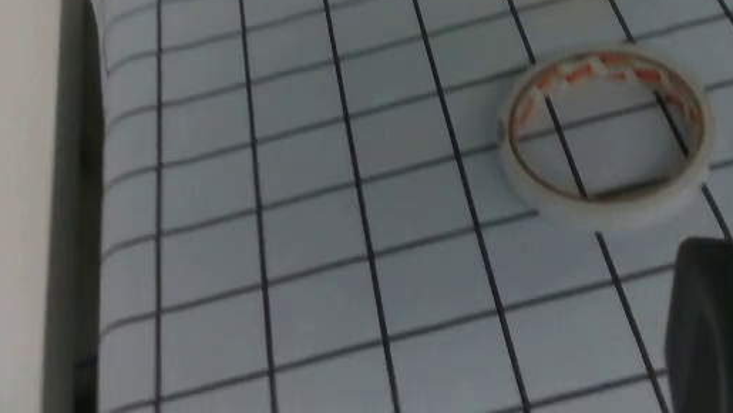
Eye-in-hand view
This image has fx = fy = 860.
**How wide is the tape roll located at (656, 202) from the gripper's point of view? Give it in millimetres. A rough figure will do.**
94 millimetres

